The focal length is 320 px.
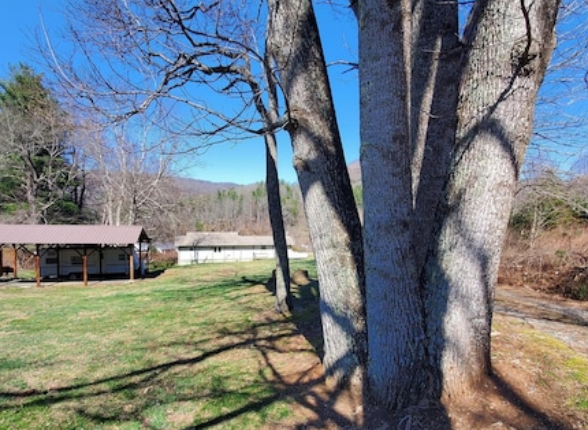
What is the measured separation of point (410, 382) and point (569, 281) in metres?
7.27

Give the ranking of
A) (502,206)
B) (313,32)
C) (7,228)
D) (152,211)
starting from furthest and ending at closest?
(152,211) → (7,228) → (313,32) → (502,206)

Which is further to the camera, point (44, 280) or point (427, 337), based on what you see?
point (44, 280)

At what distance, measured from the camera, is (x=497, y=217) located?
2368 mm

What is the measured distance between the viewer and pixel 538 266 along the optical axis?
8.81 metres

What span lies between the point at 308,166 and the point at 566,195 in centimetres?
726

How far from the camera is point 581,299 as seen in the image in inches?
260

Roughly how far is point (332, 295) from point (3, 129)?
25.7m

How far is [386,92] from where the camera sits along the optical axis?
7.83 ft

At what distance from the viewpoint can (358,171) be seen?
2636 millimetres

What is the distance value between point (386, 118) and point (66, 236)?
17997 mm

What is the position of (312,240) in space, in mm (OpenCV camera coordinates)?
(163, 230, 2791)

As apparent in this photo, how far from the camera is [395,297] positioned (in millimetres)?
2358

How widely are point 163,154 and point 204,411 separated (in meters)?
2.94

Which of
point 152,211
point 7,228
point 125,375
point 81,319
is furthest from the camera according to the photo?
point 152,211

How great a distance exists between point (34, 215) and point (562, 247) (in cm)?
2689

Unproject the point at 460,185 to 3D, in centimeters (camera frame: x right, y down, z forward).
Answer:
(123, -21, 241)

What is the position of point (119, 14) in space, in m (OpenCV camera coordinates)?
(-2.19, -2.50, 4.18)

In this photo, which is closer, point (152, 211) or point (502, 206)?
point (502, 206)

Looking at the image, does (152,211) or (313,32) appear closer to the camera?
(313,32)

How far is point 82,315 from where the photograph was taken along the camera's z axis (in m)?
7.62

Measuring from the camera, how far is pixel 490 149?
234cm

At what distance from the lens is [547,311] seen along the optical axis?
555cm
